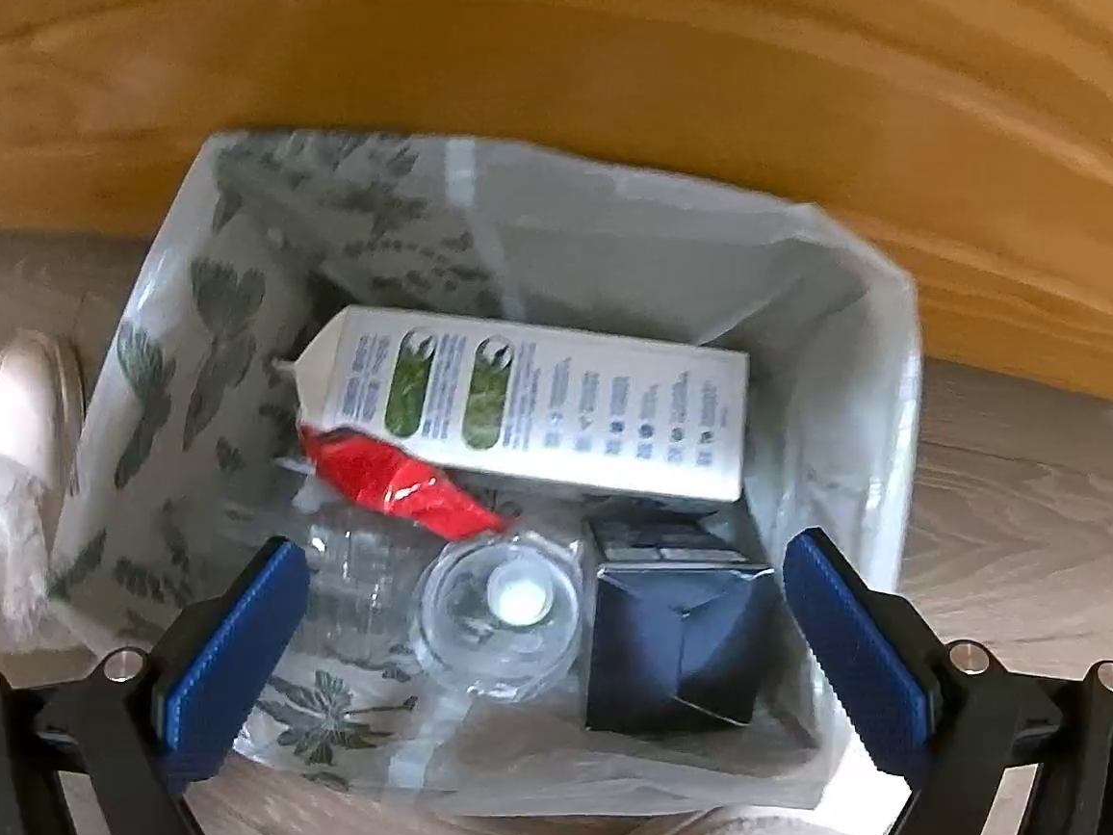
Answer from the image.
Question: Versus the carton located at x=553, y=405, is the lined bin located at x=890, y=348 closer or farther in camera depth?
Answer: closer

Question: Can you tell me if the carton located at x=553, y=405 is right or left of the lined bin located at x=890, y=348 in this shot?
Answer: left

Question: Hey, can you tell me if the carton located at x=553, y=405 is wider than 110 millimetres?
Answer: no

